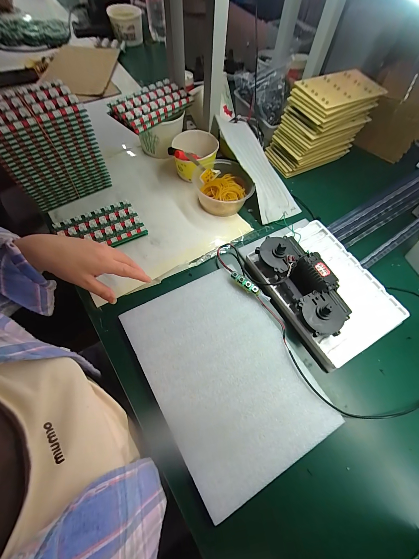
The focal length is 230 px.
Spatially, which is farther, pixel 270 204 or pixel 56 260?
pixel 270 204

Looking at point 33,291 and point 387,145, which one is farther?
point 387,145

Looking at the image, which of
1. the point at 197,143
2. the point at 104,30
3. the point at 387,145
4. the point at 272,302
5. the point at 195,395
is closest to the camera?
the point at 195,395

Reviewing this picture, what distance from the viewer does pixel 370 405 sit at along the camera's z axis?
374 millimetres

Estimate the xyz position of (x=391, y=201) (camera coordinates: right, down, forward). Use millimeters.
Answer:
(425, -173, 564)

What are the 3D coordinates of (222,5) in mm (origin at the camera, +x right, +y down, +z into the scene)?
(26, -485, 487)

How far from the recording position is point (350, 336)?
0.420 meters

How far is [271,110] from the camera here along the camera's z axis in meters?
0.676

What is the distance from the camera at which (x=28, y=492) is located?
5.92 inches

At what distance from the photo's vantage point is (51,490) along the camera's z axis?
6.32 inches

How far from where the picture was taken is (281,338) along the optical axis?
1.374 feet

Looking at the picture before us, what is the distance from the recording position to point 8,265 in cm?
30.3

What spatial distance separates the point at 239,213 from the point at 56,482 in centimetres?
56.9

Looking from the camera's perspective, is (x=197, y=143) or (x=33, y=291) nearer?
(x=33, y=291)

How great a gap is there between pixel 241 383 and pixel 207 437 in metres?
0.097

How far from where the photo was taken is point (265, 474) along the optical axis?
0.307 m

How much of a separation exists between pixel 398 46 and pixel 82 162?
43.69 inches

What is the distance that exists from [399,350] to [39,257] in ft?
2.040

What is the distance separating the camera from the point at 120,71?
0.896 metres

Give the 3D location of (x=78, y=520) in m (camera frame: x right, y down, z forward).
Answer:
(-0.099, 0.185, 0.158)

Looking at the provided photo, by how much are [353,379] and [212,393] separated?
26.0 centimetres

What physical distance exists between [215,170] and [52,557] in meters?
0.658

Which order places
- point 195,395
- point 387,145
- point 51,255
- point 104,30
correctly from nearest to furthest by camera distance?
point 51,255
point 195,395
point 387,145
point 104,30
